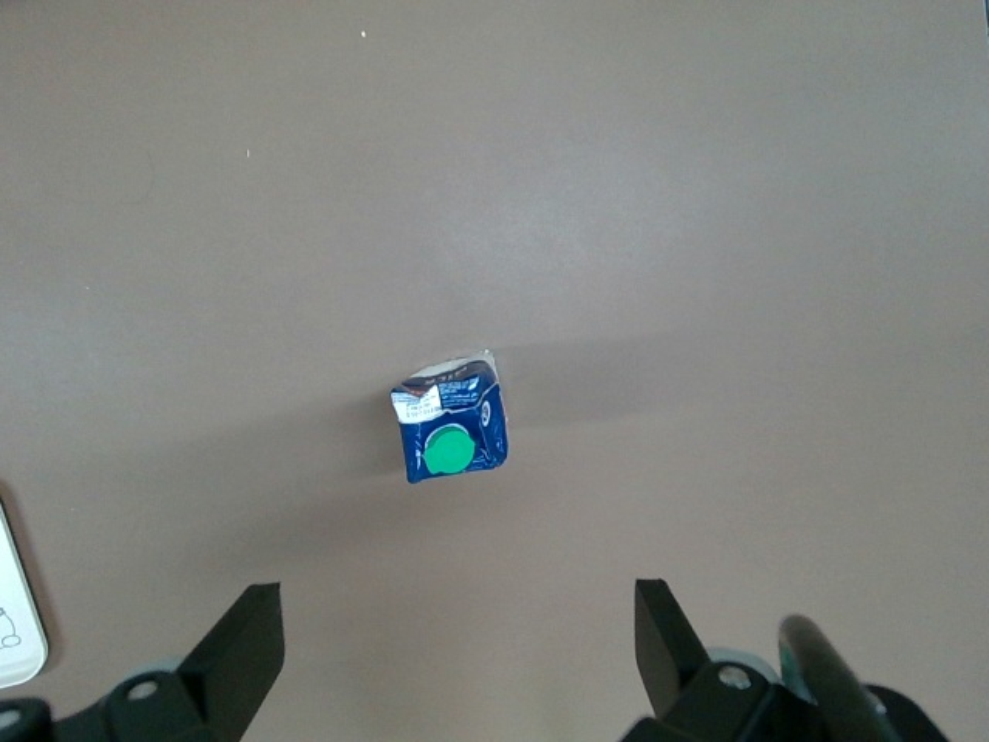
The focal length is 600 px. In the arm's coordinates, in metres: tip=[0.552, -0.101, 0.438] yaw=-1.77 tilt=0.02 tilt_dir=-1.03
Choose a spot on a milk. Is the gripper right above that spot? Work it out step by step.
Milk: pixel (450, 435)
Spot straight below the gripper: (472, 425)
Error right in the image ≈ -0.014 m
Error up in the image ≈ -0.006 m
Image right, in the arm's axes = (cos(yaw), sin(yaw)) = (cos(-1.77), sin(-1.77)) = (-0.198, -0.980)
Image up, in the arm's axes = (-sin(yaw), cos(yaw)) = (0.980, -0.198)
Move = error right × image right + error up × image up = -0.014 × (-0.198, -0.980) + (-0.006) × (0.980, -0.198) = (-0.003, 0.015) m
Target = tip + move = (0.552, -0.101) + (-0.003, 0.015) = (0.549, -0.086) m
Length of the move = √((-0.003)² + 0.015²) = 0.015 m
Lined up (within 0.02 m)? 0.015 < 0.02, so yes
